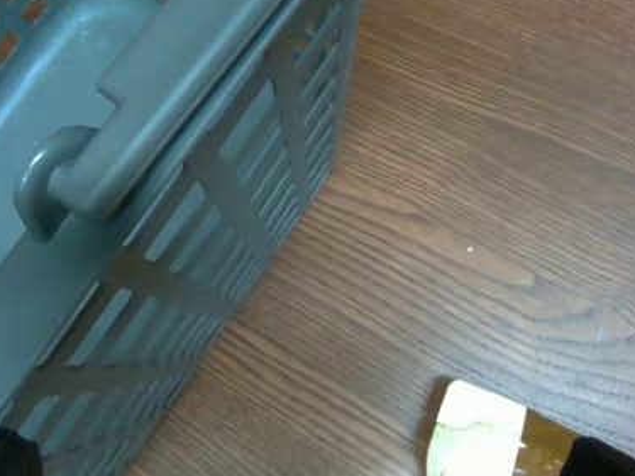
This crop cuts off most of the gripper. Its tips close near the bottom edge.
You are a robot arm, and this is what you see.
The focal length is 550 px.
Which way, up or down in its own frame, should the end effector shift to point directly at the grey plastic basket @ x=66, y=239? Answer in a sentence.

For pointing at the grey plastic basket @ x=66, y=239, the required vertical shift in the gripper frame is up.

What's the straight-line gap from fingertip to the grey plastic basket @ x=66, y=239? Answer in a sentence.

Distance from the claw tips to the grey plastic basket @ x=66, y=239 is estimated at 5.5 cm.

